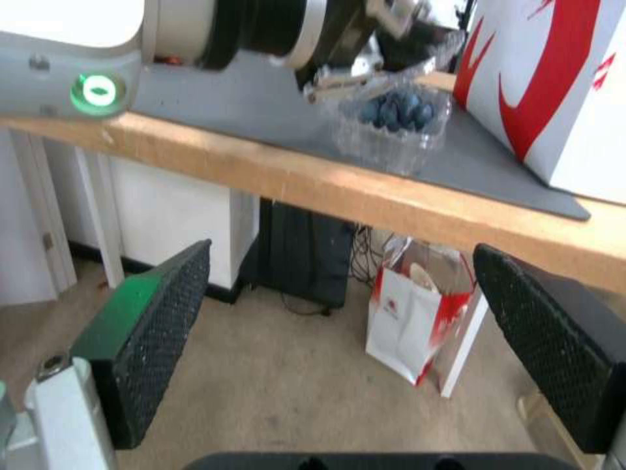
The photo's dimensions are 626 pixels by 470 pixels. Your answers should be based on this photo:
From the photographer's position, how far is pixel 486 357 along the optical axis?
1306mm

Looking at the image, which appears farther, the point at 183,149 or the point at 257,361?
the point at 257,361

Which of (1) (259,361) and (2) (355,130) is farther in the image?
(1) (259,361)

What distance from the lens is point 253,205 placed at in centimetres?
136.8

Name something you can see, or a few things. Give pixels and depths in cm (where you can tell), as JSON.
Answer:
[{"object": "small red-white bag", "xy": [411, 326], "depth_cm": 108.3}, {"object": "container", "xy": [395, 120]}]

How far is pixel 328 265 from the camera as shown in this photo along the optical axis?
4.596 feet

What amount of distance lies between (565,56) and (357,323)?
110.9 cm

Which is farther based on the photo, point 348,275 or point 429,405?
point 348,275

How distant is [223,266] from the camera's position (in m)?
1.247

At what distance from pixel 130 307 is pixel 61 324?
4.538 ft

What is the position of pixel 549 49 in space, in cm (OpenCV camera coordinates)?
(23.1, -13.9, 30.5)

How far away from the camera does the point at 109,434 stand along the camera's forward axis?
2.79 inches

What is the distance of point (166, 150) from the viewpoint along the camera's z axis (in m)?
0.263

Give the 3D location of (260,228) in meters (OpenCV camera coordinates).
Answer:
(-0.224, -0.034, 1.333)

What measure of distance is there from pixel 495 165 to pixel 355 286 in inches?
46.14

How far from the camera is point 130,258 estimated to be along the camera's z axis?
1.329 m

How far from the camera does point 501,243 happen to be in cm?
23.7

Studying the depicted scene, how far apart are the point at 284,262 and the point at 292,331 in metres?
0.244
